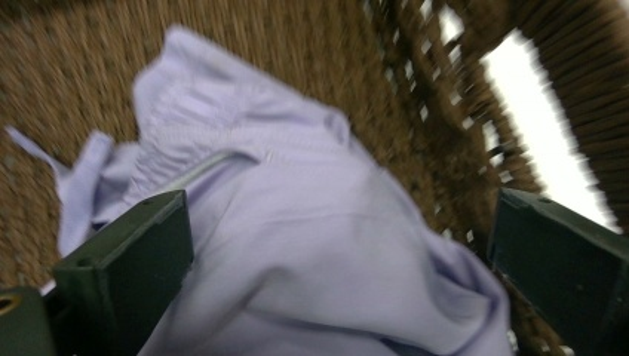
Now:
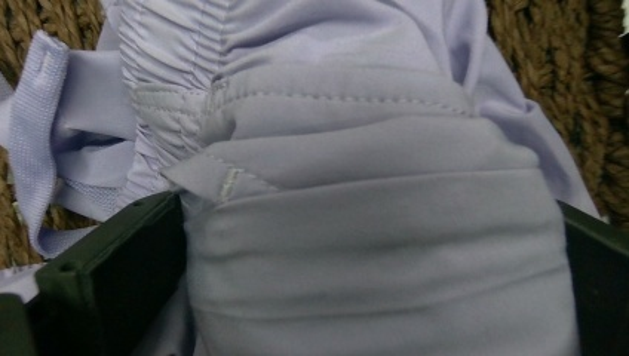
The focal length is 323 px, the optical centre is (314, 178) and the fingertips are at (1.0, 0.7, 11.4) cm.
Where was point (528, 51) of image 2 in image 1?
[381, 142]
